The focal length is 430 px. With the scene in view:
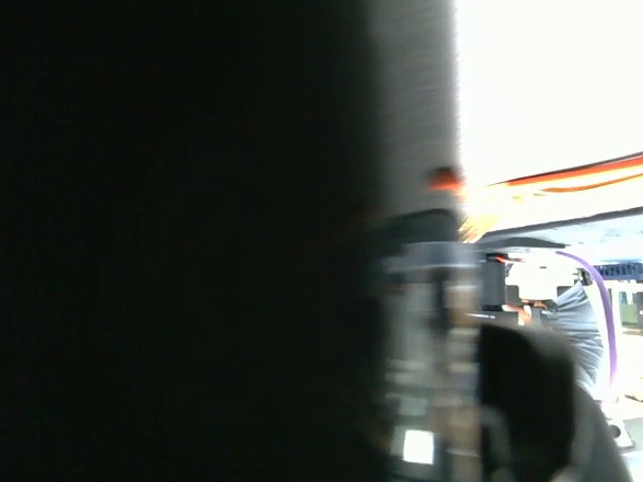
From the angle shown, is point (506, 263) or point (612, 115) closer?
point (612, 115)

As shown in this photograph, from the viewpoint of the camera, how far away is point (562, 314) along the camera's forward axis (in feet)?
4.879

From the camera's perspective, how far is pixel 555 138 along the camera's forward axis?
0.129 metres

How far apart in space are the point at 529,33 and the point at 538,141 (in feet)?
0.217

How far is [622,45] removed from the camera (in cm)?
7.8

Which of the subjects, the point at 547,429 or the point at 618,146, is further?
the point at 618,146

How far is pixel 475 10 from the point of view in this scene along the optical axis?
68mm

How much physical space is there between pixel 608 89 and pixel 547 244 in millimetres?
364

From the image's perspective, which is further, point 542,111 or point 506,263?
point 506,263

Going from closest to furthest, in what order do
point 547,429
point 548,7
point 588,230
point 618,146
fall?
point 547,429
point 548,7
point 618,146
point 588,230

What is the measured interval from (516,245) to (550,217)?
0.159 meters

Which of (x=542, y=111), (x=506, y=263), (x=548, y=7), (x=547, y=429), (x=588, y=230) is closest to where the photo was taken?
(x=547, y=429)

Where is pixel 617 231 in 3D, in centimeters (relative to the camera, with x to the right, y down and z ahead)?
(22.2, -0.7, 32.3)

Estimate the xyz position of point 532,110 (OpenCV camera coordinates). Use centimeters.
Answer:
(5.3, -3.3, 10.7)

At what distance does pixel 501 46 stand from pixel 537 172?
103 millimetres

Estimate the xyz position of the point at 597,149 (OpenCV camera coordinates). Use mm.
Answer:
(89, -29, 139)

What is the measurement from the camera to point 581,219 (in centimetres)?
30.6

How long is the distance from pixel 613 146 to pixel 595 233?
242mm

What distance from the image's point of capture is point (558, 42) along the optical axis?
77mm

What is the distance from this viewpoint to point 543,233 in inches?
14.72

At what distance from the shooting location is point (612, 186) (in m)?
0.183

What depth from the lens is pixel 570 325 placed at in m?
1.522
